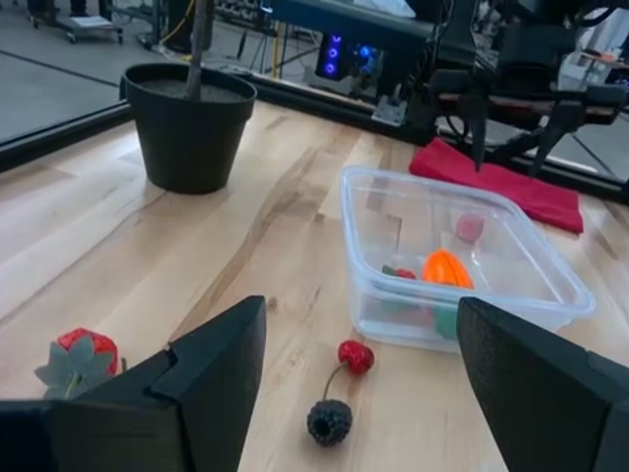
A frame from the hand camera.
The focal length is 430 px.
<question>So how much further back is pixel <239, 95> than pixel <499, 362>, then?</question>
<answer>about 13.9 in</answer>
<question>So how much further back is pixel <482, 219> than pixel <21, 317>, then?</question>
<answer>about 6.1 in</answer>
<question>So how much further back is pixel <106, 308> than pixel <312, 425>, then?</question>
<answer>about 2.1 in</answer>
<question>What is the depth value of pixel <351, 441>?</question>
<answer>about 9.2 in</answer>
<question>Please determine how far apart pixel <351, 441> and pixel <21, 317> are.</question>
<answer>about 8.4 in</answer>
